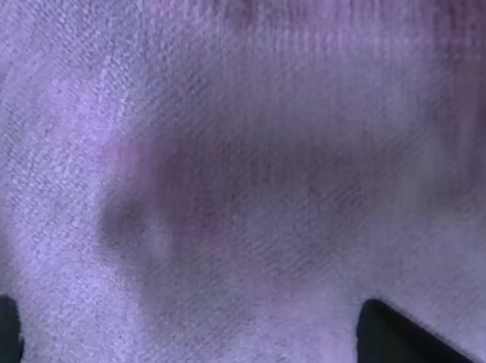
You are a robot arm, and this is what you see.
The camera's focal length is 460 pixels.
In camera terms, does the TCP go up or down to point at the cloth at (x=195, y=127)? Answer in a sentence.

To be aimed dead at the cloth at (x=195, y=127), I should move in my camera view up.

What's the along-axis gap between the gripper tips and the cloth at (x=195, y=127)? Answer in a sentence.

Along the tool axis, the cloth at (x=195, y=127) sits beyond the tool tip by 4.1 cm.

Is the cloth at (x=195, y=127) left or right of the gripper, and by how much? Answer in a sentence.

The lateral move that lines the hand up with the cloth at (x=195, y=127) is 0.3 cm right.

